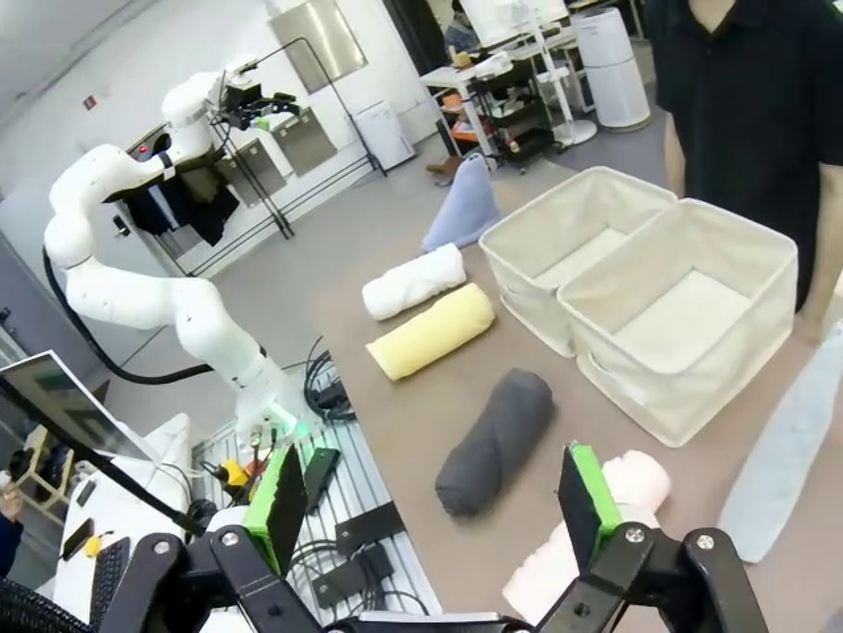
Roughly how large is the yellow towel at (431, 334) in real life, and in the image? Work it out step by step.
Physical span: about 21.2 cm
Edges: (381, 366), (488, 299)
Span in pixels = sqrt((488 - 381)^2 + (366 - 299)^2) = 126 px
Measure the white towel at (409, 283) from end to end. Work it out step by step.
Physical span: about 21.2 cm
Edges: (365, 305), (461, 259)
Span in pixels = sqrt((461 - 365)^2 + (305 - 259)^2) = 106 px
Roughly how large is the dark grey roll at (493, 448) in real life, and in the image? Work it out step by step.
Physical span: about 21.2 cm
Edges: (449, 514), (541, 378)
Span in pixels = sqrt((541 - 449)^2 + (514 - 378)^2) = 164 px
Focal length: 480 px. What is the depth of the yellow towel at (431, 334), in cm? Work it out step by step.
Distance from the camera = focal length * physical span / span in pixels = 480 * 21.2 / 126 = 80.8 cm
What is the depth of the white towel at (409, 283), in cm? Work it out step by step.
Distance from the camera = focal length * physical span / span in pixels = 480 * 21.2 / 106 = 96.0 cm
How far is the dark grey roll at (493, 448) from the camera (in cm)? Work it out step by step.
Distance from the camera = focal length * physical span / span in pixels = 480 * 21.2 / 164 = 62.0 cm
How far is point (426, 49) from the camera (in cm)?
382.2
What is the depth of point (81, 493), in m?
1.137
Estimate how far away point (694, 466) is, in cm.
49.8
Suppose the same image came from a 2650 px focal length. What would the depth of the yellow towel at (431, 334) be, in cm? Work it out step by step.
Distance from the camera = focal length * physical span / span in pixels = 2650 * 21.2 / 126 = 445.9 cm
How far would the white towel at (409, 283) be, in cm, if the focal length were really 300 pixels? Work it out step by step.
Distance from the camera = focal length * physical span / span in pixels = 300 * 21.2 / 106 = 60.0 cm
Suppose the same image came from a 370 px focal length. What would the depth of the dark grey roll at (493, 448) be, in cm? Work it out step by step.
Distance from the camera = focal length * physical span / span in pixels = 370 * 21.2 / 164 = 47.8 cm
